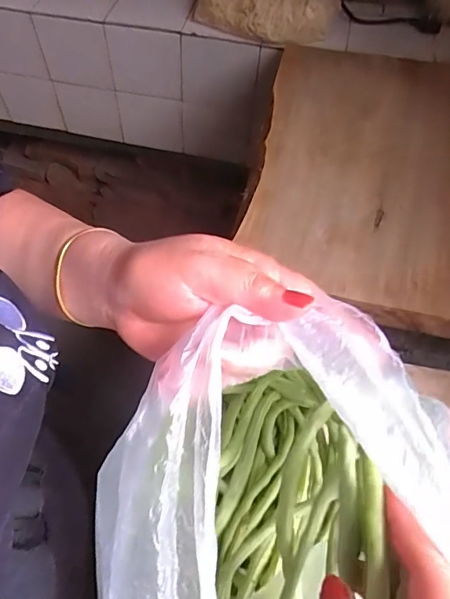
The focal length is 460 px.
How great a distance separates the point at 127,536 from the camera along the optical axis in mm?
209

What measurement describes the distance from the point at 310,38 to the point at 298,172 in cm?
31.0

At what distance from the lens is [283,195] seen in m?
0.607

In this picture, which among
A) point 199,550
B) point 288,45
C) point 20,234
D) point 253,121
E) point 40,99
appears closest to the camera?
point 199,550

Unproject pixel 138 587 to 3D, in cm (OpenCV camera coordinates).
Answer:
(-3.7, 12.1, 20.5)

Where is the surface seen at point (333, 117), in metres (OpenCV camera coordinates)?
(0.161, -0.274, 0.674)

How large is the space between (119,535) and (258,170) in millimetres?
506

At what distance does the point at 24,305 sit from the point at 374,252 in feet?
1.380

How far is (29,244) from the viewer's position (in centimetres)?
30.3

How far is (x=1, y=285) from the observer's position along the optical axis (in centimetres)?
27.5

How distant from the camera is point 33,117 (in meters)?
1.018

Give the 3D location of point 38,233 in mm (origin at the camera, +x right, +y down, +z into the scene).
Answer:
(-128, -45, 304)

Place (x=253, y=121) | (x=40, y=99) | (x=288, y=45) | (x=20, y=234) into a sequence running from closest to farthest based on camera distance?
(x=20, y=234) < (x=288, y=45) < (x=253, y=121) < (x=40, y=99)

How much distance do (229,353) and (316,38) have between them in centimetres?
72.9

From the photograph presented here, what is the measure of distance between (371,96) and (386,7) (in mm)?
212

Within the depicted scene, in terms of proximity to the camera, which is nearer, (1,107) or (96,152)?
(1,107)

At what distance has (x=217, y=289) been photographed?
0.224 m

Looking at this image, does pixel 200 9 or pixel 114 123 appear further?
pixel 114 123

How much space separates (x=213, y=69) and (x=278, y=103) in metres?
0.206

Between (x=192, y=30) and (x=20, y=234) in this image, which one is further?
(x=192, y=30)

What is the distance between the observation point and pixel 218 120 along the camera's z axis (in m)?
0.911

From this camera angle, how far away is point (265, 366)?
228 millimetres

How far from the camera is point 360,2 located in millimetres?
792
